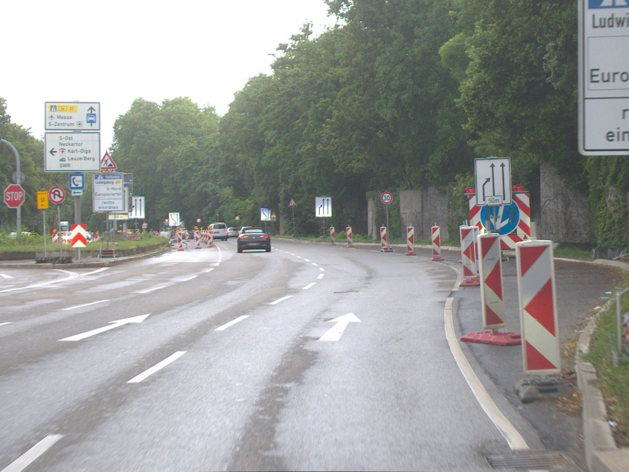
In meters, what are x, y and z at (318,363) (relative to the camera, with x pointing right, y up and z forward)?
(0.04, -1.25, 13.38)

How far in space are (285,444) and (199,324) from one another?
9.89m

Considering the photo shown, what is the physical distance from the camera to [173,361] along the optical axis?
13768 mm

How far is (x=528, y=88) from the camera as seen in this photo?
53975 millimetres

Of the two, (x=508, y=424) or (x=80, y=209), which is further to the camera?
(x=80, y=209)

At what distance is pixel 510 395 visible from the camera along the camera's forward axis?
11.2 m

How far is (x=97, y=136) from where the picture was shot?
5085 centimetres

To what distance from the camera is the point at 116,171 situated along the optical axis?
55.3 metres

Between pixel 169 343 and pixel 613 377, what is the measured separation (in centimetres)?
668

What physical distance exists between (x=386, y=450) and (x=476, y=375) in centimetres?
403

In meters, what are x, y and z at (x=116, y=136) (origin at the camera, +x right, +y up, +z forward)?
(-7.48, 3.74, 50.86)

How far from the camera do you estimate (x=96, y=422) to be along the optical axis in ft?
31.9

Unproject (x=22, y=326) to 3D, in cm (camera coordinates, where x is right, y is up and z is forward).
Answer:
(-392, -121, 1813)

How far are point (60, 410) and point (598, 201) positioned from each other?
152 ft

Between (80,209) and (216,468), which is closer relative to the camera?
(216,468)

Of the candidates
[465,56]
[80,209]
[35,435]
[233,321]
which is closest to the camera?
[35,435]

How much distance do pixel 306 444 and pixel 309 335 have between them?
8128 mm

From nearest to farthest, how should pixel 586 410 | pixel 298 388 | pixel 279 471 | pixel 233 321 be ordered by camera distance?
pixel 279 471
pixel 586 410
pixel 298 388
pixel 233 321

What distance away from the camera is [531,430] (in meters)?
9.18

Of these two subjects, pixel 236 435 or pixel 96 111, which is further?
pixel 96 111

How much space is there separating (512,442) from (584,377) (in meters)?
3.14

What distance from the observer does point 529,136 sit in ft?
180

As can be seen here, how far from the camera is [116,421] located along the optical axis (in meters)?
9.66
